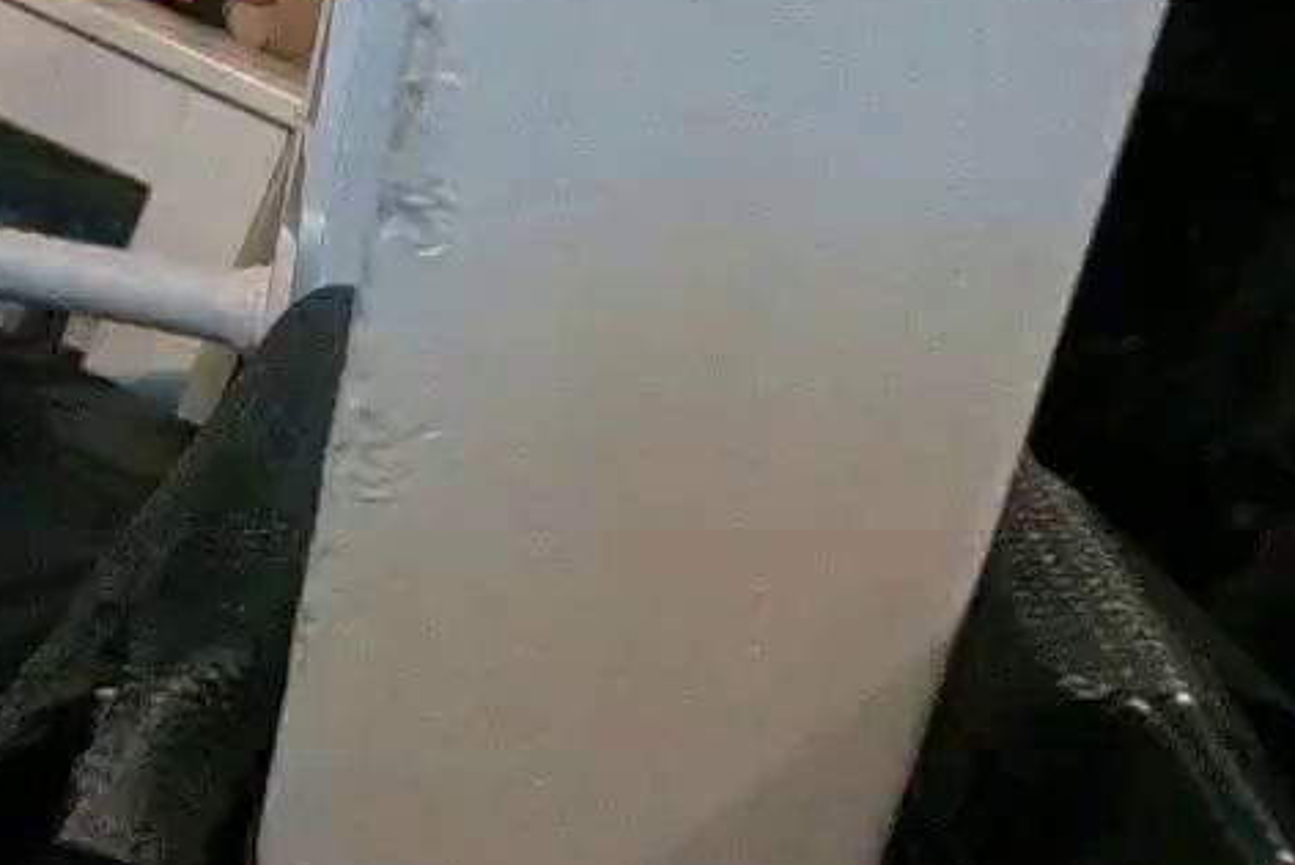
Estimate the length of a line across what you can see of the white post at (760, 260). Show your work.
Physical span ≈ 4.4 cm
Edges: (391, 160), (1051, 340)
Span in pixels = sqrt((1051 - 391)^2 + (340 - 160)^2) = 684 px
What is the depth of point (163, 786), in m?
0.061
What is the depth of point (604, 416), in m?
0.068
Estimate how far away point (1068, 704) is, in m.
0.066
